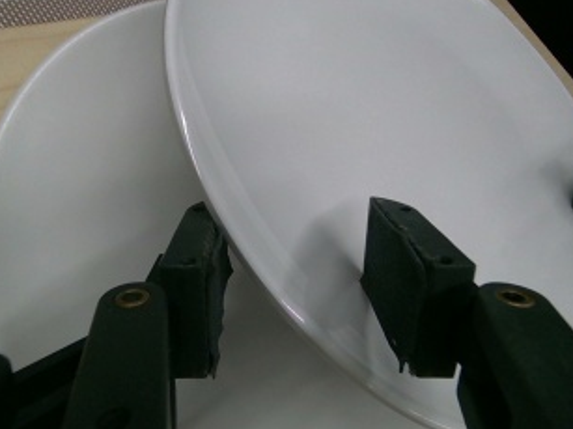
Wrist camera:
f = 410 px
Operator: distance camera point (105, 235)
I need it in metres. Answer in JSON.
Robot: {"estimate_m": 0.118}
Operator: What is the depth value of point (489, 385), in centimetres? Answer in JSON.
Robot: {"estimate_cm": 6.6}
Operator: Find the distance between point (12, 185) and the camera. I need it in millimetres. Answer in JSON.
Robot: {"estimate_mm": 105}
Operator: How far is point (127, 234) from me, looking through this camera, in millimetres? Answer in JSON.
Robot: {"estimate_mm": 120}
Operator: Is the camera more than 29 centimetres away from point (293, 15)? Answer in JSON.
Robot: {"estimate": false}
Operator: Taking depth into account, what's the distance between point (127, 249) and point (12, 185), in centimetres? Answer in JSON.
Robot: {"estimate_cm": 3.5}
